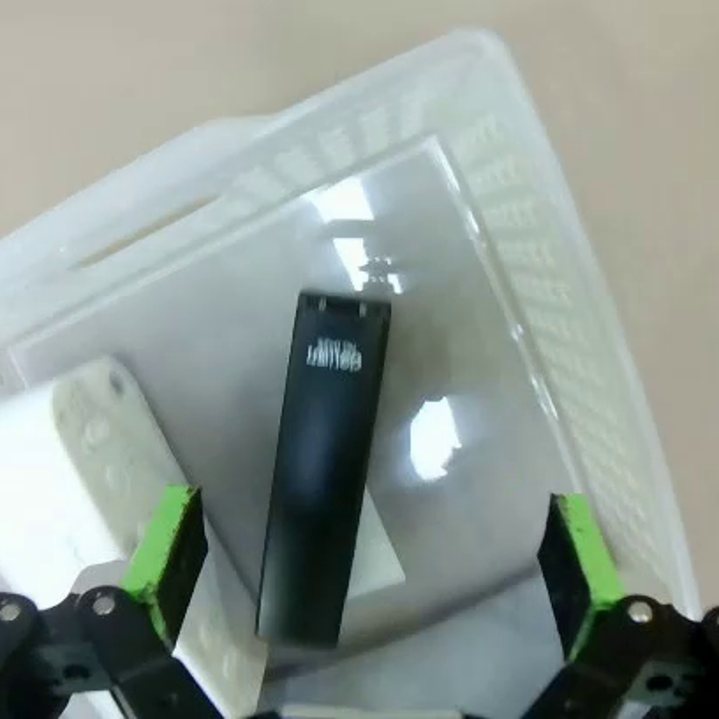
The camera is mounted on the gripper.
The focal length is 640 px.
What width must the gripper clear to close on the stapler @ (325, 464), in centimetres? About 2.9 centimetres across.
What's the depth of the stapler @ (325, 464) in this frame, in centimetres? I'd say 19.2 centimetres.
